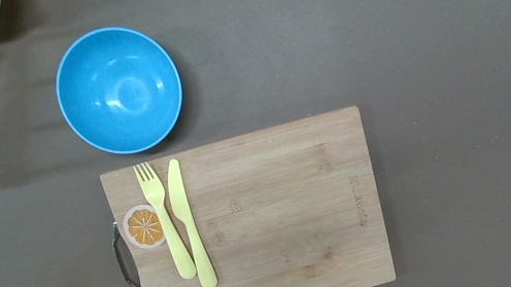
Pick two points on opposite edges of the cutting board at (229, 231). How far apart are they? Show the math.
Real size: about 32.2 cm
Edge pixels: (133, 257), (377, 192)
Size in pixels = sqrt((377 - 133)^2 + (257 - 192)^2) = 253 px
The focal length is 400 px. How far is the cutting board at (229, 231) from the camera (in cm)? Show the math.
Distance = focal length * real size / size in pixels = 400 * 32.2 / 253 = 50.9 cm
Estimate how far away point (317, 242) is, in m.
0.516
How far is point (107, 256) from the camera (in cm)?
52.0
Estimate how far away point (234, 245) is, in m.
0.512
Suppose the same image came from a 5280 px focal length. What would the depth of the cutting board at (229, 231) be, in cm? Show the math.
Distance = focal length * real size / size in pixels = 5280 * 32.2 / 253 = 672.0 cm
